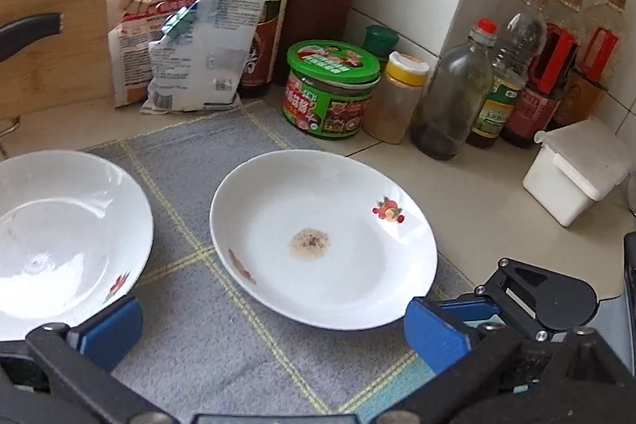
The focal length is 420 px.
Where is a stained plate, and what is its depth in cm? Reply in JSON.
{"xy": [325, 239], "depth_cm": 34.8}
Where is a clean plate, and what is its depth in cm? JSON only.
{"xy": [37, 245], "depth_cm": 28.5}
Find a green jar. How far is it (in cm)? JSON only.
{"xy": [330, 93], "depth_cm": 41.7}
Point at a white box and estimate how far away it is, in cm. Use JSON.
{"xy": [572, 172], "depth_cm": 39.2}
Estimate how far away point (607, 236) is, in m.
0.442
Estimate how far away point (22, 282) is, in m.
0.261
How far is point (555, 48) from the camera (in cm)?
43.7
